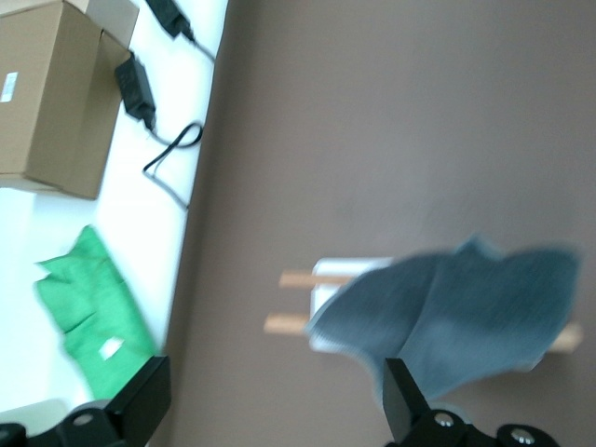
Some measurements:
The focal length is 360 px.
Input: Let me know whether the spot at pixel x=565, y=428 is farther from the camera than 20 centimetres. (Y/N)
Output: Y.
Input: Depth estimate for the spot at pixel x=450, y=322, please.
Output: 25.9 centimetres.
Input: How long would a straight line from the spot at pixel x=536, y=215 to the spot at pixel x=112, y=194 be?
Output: 62.0 centimetres.
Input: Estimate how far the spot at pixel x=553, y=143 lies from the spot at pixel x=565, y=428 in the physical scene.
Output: 28.1 centimetres.
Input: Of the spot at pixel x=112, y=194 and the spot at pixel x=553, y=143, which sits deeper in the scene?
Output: The spot at pixel x=112, y=194.
